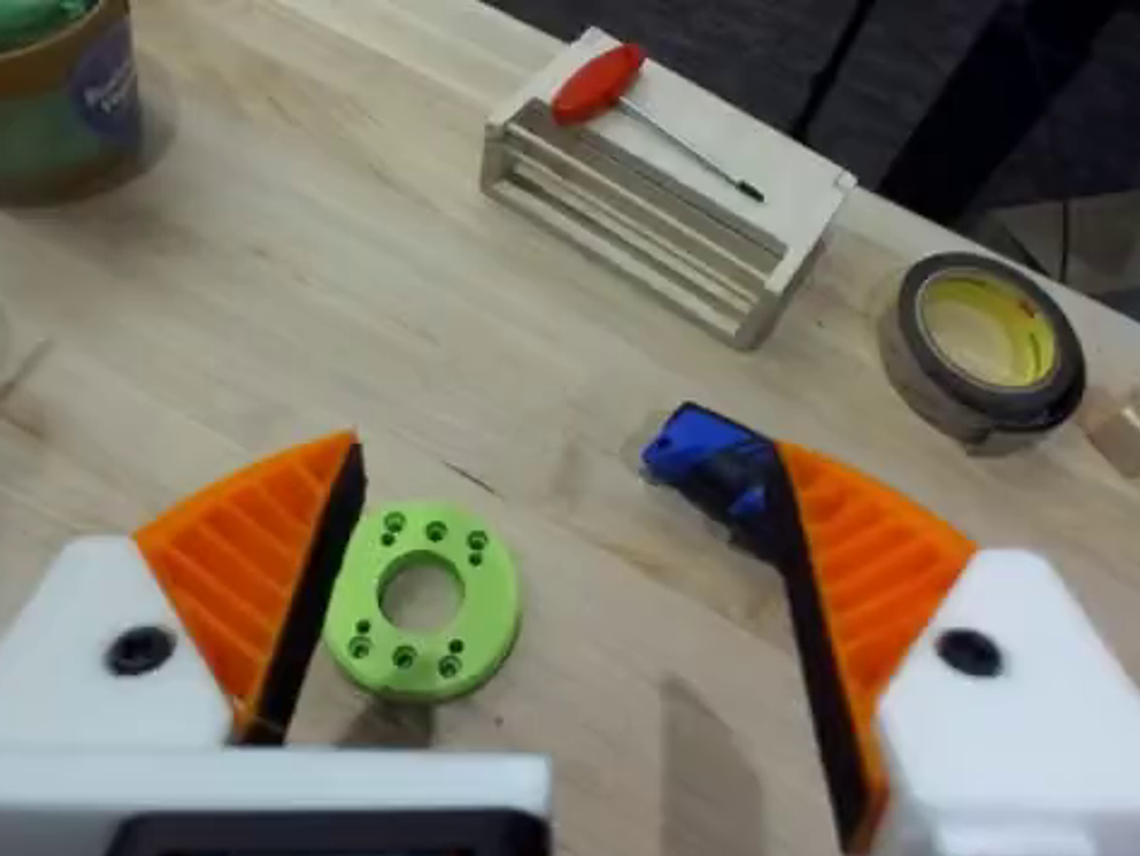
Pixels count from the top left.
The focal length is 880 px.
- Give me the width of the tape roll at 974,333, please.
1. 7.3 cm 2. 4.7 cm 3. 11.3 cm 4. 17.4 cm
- 3.
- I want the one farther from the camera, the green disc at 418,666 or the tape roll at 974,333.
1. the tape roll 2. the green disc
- 1.
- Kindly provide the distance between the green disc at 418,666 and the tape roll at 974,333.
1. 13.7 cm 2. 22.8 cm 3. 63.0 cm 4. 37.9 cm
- 4.
